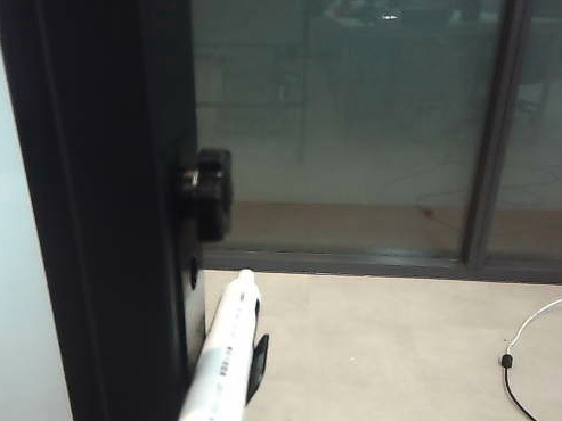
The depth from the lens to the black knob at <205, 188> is 11 cm.
